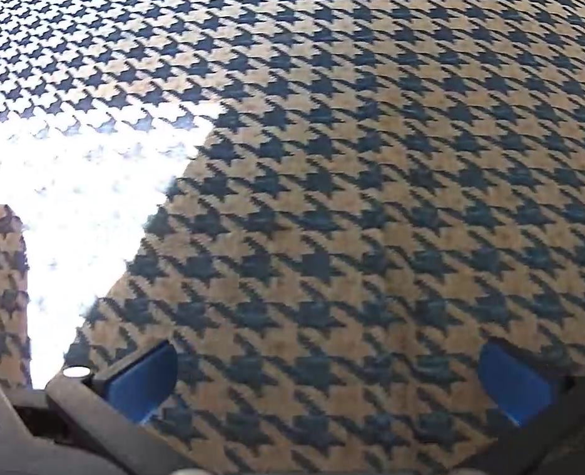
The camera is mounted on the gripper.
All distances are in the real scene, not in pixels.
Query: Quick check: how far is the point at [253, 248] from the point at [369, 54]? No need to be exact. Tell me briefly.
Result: Straight line: 14 cm.
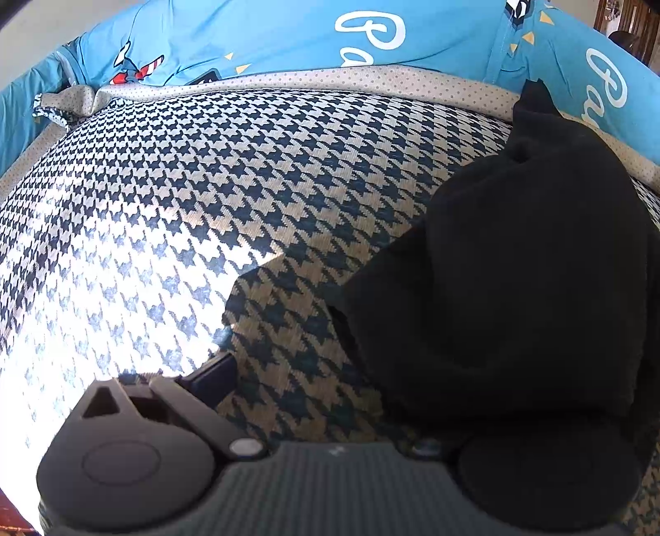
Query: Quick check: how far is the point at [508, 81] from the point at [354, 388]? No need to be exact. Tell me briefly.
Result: Straight line: 37 cm.
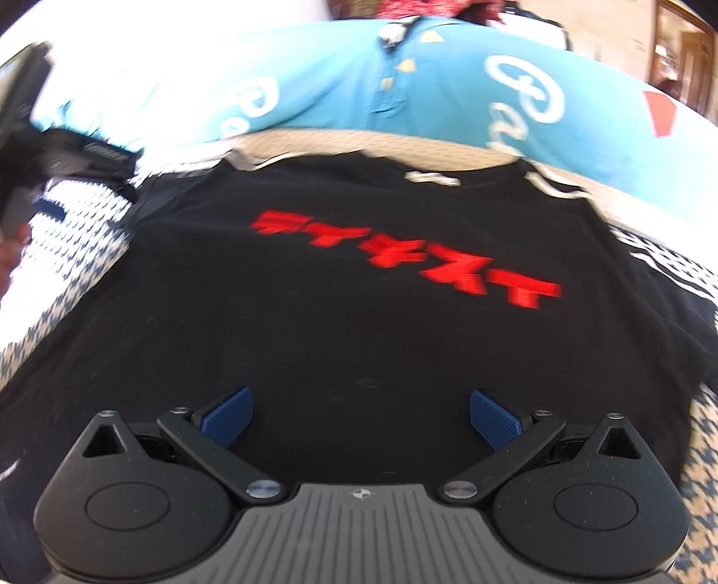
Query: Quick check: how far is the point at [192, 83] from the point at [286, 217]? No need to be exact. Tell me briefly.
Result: Straight line: 32 cm.
